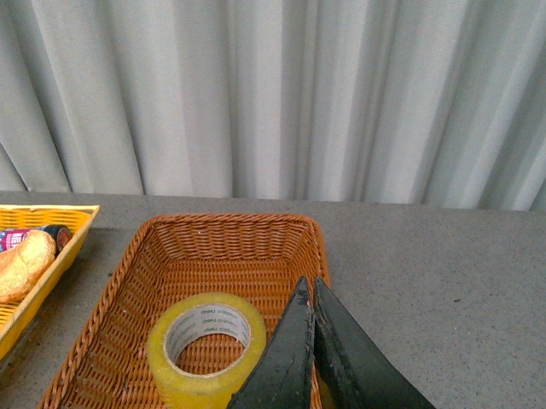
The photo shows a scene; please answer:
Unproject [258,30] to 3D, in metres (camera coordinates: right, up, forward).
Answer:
(-0.023, 0.264, 0.498)

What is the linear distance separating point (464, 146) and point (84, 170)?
697 mm

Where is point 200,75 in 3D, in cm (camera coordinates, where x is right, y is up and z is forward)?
(-11.3, 20.7, 52.4)

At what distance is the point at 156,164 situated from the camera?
0.628 meters

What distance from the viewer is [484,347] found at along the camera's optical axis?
1.260ft

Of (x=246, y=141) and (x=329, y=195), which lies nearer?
(x=246, y=141)

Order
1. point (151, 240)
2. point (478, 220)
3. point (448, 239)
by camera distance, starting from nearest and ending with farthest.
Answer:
point (151, 240) → point (448, 239) → point (478, 220)

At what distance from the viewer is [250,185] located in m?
0.661

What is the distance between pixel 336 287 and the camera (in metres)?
0.459

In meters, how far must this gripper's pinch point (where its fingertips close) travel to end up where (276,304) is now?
0.334

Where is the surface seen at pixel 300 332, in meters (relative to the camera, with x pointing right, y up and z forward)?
(0.006, -0.027, 0.074)

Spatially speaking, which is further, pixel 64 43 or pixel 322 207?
pixel 322 207

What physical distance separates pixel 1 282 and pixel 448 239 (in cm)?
63.4

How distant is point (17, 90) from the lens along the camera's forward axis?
53.8 centimetres

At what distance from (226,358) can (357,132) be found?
1.378 ft

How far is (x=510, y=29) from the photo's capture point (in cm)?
49.2

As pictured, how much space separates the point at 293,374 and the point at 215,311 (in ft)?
1.010

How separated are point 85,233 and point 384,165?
514 mm

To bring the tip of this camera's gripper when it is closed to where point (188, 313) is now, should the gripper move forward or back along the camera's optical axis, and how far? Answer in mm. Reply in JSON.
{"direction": "forward", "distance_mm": 242}

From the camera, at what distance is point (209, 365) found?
35.1cm

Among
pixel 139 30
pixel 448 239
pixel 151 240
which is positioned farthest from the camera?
pixel 448 239

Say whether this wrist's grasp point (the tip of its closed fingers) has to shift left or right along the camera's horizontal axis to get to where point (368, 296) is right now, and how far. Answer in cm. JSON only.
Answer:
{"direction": "right", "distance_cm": 11.8}

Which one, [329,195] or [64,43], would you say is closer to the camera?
[64,43]

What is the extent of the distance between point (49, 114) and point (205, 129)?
275 mm

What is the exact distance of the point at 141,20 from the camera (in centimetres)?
48.8

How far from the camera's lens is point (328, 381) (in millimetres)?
76

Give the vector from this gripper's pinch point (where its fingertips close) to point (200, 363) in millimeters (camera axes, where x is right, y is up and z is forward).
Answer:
(-85, -140, 253)
